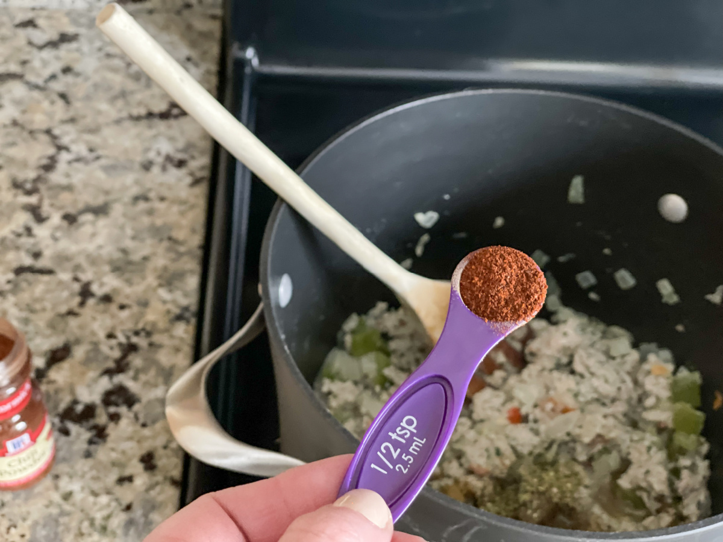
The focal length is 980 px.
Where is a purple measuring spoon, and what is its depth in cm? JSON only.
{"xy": [426, 407], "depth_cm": 23.9}
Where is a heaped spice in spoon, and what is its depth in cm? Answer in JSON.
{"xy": [502, 285], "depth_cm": 24.5}
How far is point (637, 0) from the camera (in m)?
0.34
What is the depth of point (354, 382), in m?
0.33
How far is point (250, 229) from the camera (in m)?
0.32
